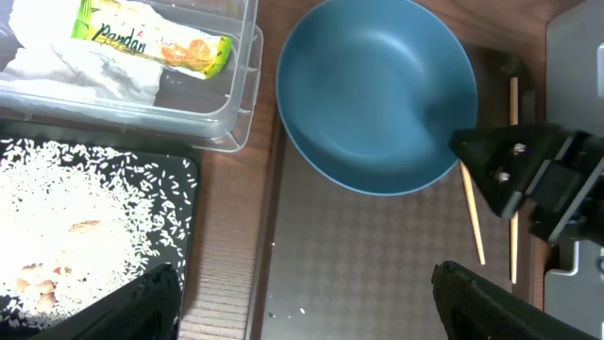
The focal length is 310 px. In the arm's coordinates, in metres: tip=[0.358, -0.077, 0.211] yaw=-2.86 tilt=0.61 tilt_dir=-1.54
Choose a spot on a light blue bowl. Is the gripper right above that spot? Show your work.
Light blue bowl: at (376, 83)
Spot straight below the gripper: (264, 233)
Offset right in the picture ≈ 0.118 m
Offset up in the picture ≈ 0.164 m
Picture right, in the arm's axes = (cos(yaw), sin(yaw)) = (cos(-2.86), sin(-2.86)) = (-0.961, -0.278)
Picture up, in the arm's axes = (-sin(yaw), cos(yaw)) = (0.278, -0.961)
Move = offset right · picture right + offset up · picture up = 0.118 · (-0.961, -0.278) + 0.164 · (0.278, -0.961) = (-0.068, -0.190) m
New position = tip + move = (0.358, -0.077) + (-0.068, -0.190) = (0.290, -0.267) m
Length of the move = √((-0.068)² + (-0.190)²) = 0.202 m
Lined up (within 0.02 m)? 0.202 ≥ 0.02, so no
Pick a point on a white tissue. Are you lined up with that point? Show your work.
White tissue: at (70, 69)
Spot straight below the gripper: (264, 233)
Offset right in the picture ≈ -0.177 m
Offset up in the picture ≈ 0.143 m
Picture right, in the arm's axes = (cos(yaw), sin(yaw)) = (cos(-2.86), sin(-2.86)) = (-0.961, -0.278)
Picture up, in the arm's axes = (-sin(yaw), cos(yaw)) = (0.278, -0.961)
Move = offset right · picture right + offset up · picture up = -0.177 · (-0.961, -0.278) + 0.143 · (0.278, -0.961) = (0.210, -0.088) m
New position = tip + move = (0.358, -0.077) + (0.210, -0.088) = (0.568, -0.165) m
Length of the move = √(0.210² + (-0.088)²) = 0.228 m
Lined up (within 0.02 m)? 0.228 ≥ 0.02, so no
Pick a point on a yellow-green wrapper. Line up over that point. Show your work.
Yellow-green wrapper: at (120, 24)
Spot straight below the gripper: (264, 233)
Offset right in the picture ≈ -0.143 m
Offset up in the picture ≈ 0.193 m
Picture right, in the arm's axes = (cos(yaw), sin(yaw)) = (cos(-2.86), sin(-2.86)) = (-0.961, -0.278)
Picture up, in the arm's axes = (-sin(yaw), cos(yaw)) = (0.278, -0.961)
Move = offset right · picture right + offset up · picture up = -0.143 · (-0.961, -0.278) + 0.193 · (0.278, -0.961) = (0.191, -0.146) m
New position = tip + move = (0.358, -0.077) + (0.191, -0.146) = (0.549, -0.223) m
Length of the move = √(0.191² + (-0.146)²) = 0.240 m
Lined up before moving (within 0.02 m)? 0.240 ≥ 0.02, so no
